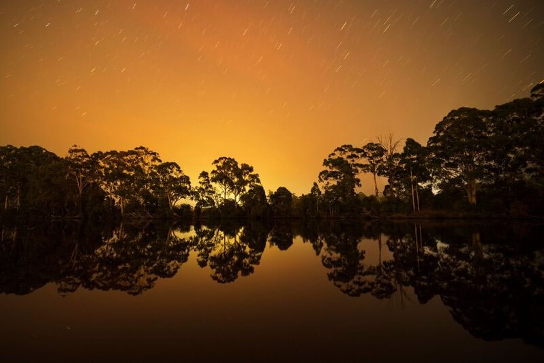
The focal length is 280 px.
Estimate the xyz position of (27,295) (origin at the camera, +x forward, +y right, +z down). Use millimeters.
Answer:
(6531, -5628, 2622)

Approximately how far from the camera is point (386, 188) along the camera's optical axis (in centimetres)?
5009

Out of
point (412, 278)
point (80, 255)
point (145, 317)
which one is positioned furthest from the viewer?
point (80, 255)

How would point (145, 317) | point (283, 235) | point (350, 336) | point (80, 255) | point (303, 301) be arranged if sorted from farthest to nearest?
point (283, 235) > point (80, 255) > point (303, 301) > point (145, 317) > point (350, 336)

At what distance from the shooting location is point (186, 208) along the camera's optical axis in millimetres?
51312

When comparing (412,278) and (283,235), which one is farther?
(283,235)

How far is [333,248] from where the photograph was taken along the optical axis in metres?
14.0

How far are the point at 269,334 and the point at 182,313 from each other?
6.41 ft

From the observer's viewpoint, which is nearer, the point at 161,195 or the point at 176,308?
the point at 176,308

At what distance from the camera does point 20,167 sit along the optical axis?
48.1 metres

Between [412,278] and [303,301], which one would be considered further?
[412,278]

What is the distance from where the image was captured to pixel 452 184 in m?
37.2

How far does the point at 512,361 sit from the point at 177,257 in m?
10.6

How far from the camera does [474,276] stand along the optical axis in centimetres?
761

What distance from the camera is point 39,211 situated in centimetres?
4478

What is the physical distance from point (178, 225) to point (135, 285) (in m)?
28.4

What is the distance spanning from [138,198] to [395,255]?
48.0m

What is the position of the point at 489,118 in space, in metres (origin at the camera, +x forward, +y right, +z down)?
(35.72, 27.35, -7.90)

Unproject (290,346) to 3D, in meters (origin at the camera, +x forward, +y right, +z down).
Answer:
(4.08, 0.27, 2.38)

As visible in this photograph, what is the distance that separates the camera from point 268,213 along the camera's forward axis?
50375 millimetres

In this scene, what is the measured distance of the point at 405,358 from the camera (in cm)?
373

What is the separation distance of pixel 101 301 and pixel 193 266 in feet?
12.8

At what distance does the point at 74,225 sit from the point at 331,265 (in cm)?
3271
